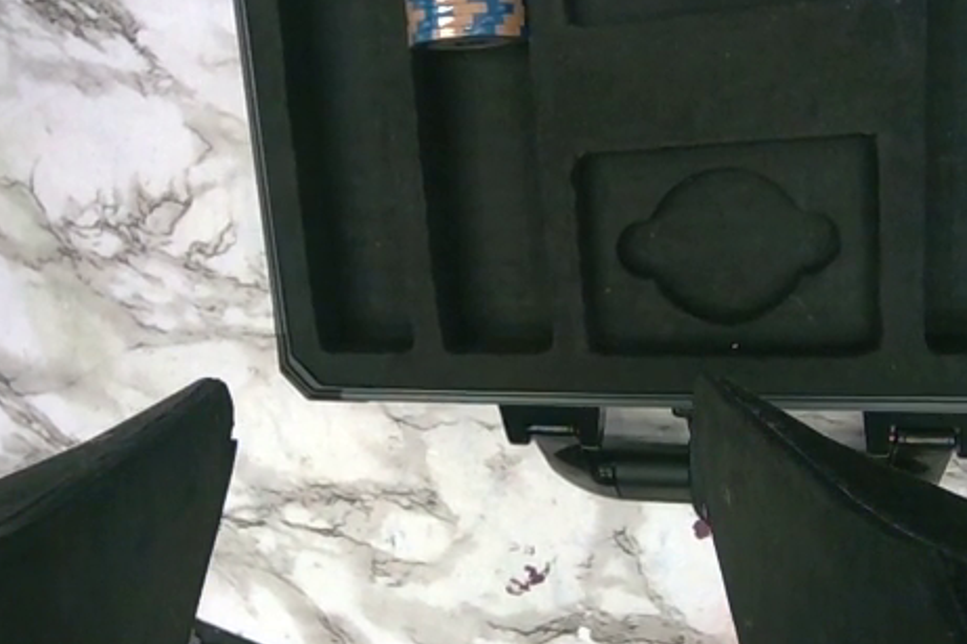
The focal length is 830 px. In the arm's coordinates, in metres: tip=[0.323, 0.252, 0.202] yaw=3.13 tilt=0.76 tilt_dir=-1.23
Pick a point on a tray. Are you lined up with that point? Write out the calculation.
Tray: at (810, 143)
Going straight down, the gripper lands at: (606, 282)
Error right in the picture ≈ 0.063 m
Error up in the picture ≈ 0.046 m
Picture right, in the arm's axes = (cos(yaw), sin(yaw)) = (cos(3.13), sin(3.13)) = (-1.000, 0.012)
Picture up, in the arm's axes = (-sin(yaw), cos(yaw)) = (-0.012, -1.000)
Move = error right * picture right + error up * picture up = 0.063 * (-1.000, 0.012) + 0.046 * (-0.012, -1.000) = (-0.064, -0.045) m
Goal = tip + move = (0.323, 0.252) + (-0.064, -0.045) = (0.259, 0.207) m
Length of the move = sqrt((-0.064)^2 + (-0.045)^2) = 0.078 m
Lined up (within 0.02 m)? 0.078 >= 0.02, so no
